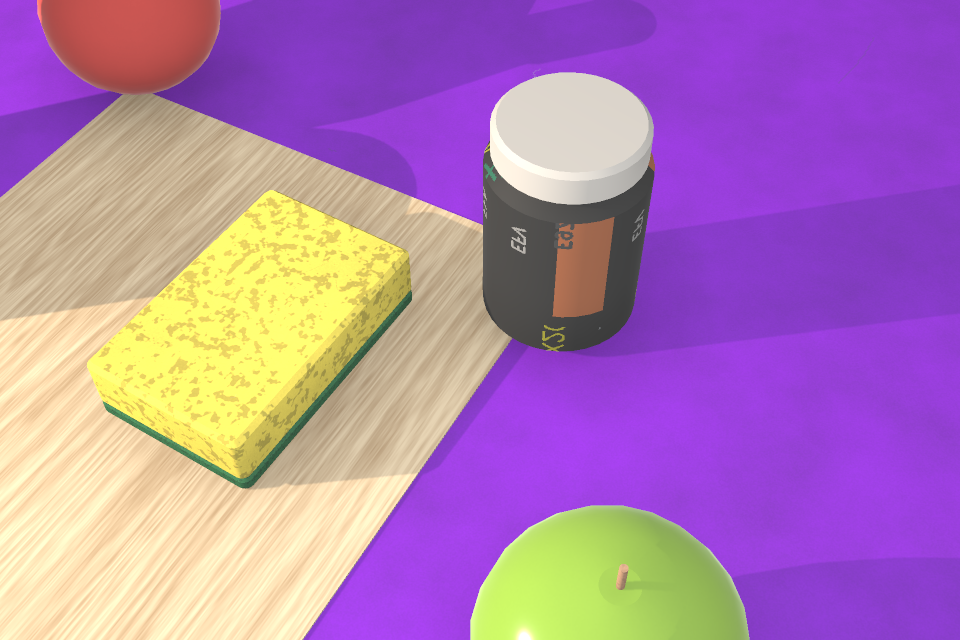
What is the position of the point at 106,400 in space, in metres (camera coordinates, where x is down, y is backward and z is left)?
(0.030, -0.427, 0.141)

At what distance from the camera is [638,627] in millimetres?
301

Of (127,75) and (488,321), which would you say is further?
(127,75)

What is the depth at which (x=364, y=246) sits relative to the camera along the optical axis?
1.482ft

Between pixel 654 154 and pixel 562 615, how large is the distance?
282 millimetres

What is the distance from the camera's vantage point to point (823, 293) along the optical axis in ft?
1.561

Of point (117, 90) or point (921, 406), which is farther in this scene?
point (117, 90)

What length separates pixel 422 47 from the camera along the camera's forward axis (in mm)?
584

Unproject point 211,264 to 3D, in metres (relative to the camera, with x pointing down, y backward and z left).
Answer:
(-0.022, -0.446, 0.105)

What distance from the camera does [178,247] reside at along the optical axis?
19.37 inches

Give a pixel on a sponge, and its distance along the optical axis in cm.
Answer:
[253, 336], 42.2 cm

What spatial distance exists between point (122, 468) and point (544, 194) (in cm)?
18.5

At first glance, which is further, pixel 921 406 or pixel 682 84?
pixel 682 84

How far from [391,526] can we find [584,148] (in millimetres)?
149

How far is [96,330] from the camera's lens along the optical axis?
462 millimetres

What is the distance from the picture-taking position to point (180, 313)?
0.429 m

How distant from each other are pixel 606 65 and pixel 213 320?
25.5 cm

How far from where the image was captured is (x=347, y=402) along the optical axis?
1.440 feet
